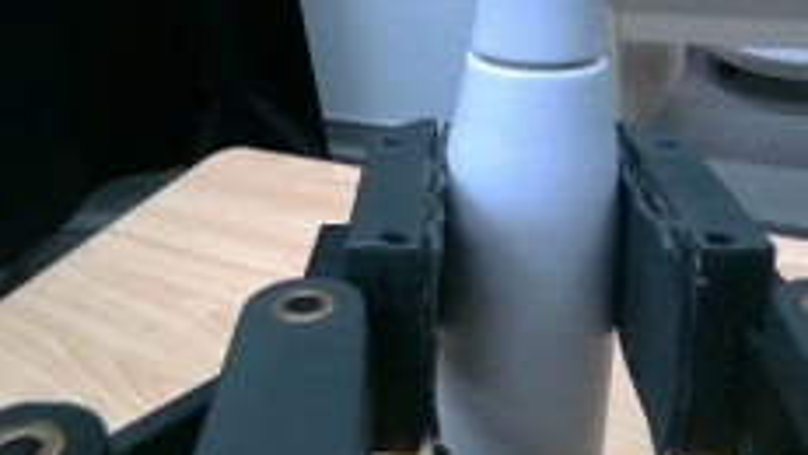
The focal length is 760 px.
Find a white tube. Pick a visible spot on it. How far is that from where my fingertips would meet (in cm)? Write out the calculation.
Where the fingertips would meet: pixel (517, 180), depth ≈ 11.2 cm
White tube: pixel (533, 145), depth ≈ 8.8 cm
Forward = object depth - fingertip depth = 8.8 - 11.2 = -2.4 cm
Right of the fingertips ≈ 0.0 cm
Down from the fingertips ≈ -0.5 cm
Total distance = √(forward² + right² + down²) = √((-2.4)² + 0.0² + (-0.5)²) = 2.5 cm
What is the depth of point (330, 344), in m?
0.065
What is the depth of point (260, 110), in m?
1.580
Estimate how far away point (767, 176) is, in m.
1.503
